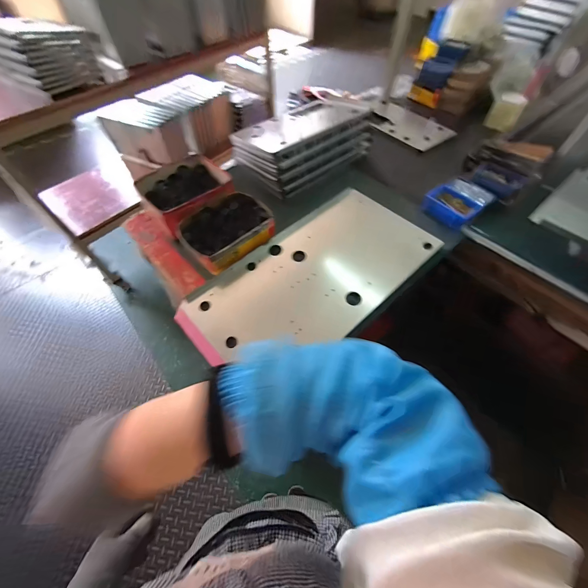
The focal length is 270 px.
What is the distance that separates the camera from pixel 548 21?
1.258 metres

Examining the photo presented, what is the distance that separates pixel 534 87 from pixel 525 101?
0.092 meters

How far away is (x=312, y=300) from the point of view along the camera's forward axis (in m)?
0.713

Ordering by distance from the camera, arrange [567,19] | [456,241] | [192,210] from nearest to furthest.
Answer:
[192,210]
[456,241]
[567,19]

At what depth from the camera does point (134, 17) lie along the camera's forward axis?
3.775 ft

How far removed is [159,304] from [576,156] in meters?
2.003

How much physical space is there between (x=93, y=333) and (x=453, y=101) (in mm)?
2190

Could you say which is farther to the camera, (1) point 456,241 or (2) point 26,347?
(2) point 26,347

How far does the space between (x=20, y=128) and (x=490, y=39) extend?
2.044 meters

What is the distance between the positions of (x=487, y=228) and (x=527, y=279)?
0.875 feet

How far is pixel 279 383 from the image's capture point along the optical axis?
0.205 meters

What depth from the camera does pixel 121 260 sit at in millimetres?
1716

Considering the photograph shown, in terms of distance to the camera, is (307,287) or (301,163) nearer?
(307,287)

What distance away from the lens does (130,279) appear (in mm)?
1681

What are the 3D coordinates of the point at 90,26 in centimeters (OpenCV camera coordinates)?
(-108.3, -142.3, 143.1)

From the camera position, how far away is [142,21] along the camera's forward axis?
46.44 inches

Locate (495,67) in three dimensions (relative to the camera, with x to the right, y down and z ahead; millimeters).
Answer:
(960, -1080, 1283)

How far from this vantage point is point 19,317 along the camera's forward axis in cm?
154.4

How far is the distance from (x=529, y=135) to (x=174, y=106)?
1.825 m

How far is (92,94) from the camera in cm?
111.1

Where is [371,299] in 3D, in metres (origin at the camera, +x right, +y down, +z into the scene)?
(0.200, 0.015, 0.697)

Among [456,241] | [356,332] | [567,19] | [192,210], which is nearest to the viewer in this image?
[356,332]

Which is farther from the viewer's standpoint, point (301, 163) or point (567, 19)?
point (567, 19)
